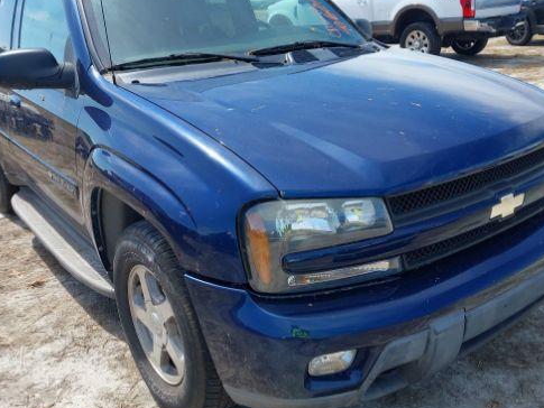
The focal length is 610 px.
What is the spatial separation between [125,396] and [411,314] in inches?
59.0

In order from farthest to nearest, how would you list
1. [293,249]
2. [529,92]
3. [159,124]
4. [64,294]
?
[64,294], [529,92], [159,124], [293,249]

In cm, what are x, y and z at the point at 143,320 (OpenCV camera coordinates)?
(-56, 50, 264)

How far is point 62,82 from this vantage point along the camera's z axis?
2.78 meters

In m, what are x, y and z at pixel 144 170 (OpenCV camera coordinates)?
(-0.47, -0.12, 2.23)

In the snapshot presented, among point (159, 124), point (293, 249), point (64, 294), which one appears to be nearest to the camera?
point (293, 249)

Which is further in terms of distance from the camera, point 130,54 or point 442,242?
point 130,54

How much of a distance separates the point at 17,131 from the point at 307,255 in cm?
251

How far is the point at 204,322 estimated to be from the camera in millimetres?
2054

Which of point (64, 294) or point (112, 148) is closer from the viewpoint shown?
point (112, 148)

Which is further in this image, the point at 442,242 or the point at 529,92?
the point at 529,92

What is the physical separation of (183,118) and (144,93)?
352mm

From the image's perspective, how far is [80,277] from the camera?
9.84 feet

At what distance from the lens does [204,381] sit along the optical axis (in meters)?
2.22

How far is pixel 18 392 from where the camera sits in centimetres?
287

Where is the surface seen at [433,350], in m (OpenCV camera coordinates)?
(0.53, 0.48, 2.02)

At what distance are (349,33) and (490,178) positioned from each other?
173 centimetres

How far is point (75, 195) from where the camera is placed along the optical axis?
9.67 ft

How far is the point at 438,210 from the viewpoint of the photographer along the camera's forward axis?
2030 mm

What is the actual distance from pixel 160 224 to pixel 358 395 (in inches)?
34.6

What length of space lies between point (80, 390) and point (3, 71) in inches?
58.7

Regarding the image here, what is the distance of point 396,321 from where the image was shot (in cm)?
191

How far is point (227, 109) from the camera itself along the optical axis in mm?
2312
